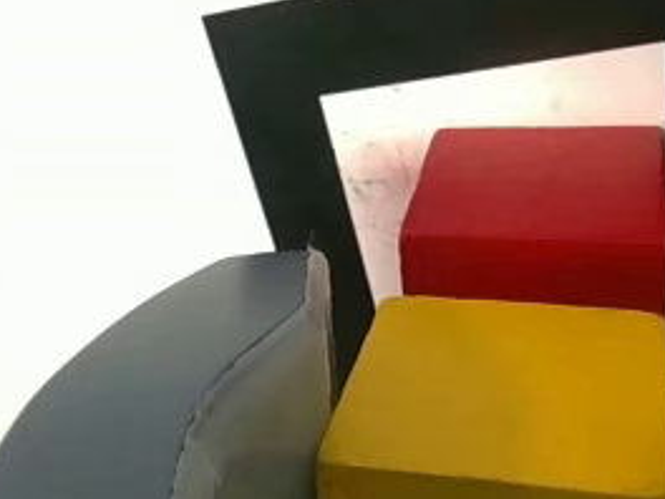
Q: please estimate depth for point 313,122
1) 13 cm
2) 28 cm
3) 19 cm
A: 3) 19 cm
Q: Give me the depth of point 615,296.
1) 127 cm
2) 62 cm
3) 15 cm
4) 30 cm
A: 3) 15 cm
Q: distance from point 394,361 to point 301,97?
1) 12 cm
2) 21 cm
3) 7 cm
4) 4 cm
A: 3) 7 cm
